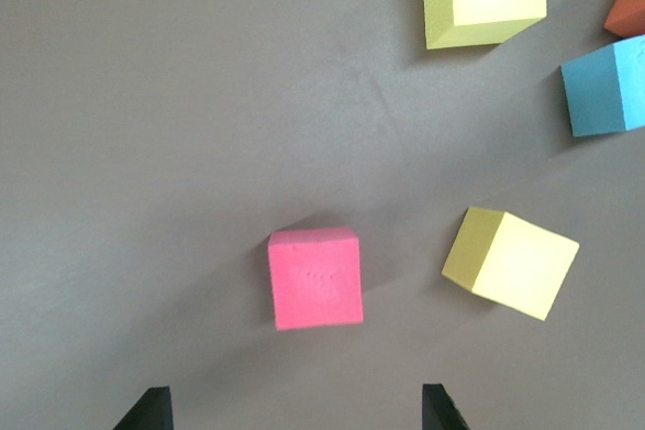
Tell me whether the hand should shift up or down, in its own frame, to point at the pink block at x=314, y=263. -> Up
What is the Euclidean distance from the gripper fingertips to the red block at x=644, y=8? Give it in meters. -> Around 0.348 m
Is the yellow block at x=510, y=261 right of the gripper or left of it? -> Right
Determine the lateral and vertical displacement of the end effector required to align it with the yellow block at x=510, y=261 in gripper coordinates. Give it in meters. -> Right 0.143 m / up 0.027 m
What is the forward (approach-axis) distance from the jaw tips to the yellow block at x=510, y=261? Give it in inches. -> Around 5.5 in
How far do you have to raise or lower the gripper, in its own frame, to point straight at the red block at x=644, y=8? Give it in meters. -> Up 0.204 m
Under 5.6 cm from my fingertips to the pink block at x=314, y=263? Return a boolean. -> False
